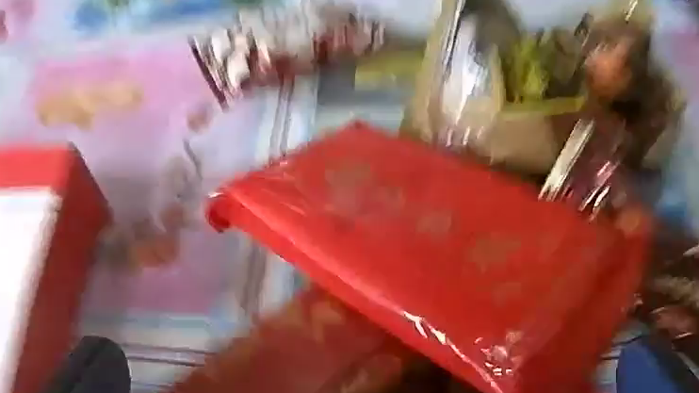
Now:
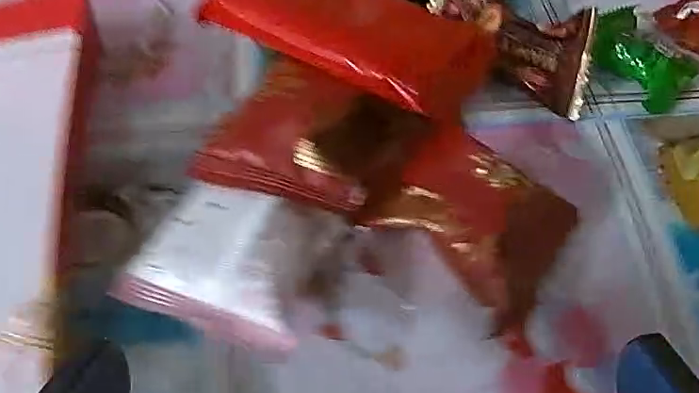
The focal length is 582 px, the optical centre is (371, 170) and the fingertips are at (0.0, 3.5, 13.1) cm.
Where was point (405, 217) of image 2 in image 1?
out of view
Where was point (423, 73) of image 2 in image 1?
[519, 343]
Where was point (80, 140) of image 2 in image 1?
[54, 346]
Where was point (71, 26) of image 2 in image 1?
[51, 189]
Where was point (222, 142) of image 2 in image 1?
[223, 388]
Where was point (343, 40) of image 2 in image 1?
[402, 272]
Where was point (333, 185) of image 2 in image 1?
out of view
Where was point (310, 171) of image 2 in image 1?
out of view
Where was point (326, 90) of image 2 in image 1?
[370, 337]
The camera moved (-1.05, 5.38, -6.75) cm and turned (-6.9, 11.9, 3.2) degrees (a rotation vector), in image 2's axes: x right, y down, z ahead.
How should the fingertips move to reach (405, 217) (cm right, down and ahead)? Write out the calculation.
In image 1: out of view, so can't triangulate
Depth ≈ 16.9 cm
Right of the camera = (x - centre x) · depth / focal length = (405 - 371) · 16.9 / 582 = 1.0 cm
Down from the camera = (y - centre y) · depth / focal length = (217 - 170) · 16.9 / 582 = 1.4 cm
From the fingertips = (right, down, depth) - fingertips = (1.0, 1.4, 16.9) - (0.0, 3.5, 13.1) = (1.0, -2.1, 3.8) cm
Would closing now pinch that exact spot? no
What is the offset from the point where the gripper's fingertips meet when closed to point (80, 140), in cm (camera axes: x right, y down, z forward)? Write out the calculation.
In image 1: (54, 346)
Lens distortion: too large to triangulate
Depth ≈ 19.0 cm
Right of the camera ≈ -10.4 cm
Down from the camera ≈ -1.1 cm
From the fingertips = (right, down, depth) - fingertips = (-10.4, -1.1, 19.0) - (0.0, 3.5, 13.1) = (-10.4, -4.6, 5.9) cm
Would closing now pinch that exact spot? no
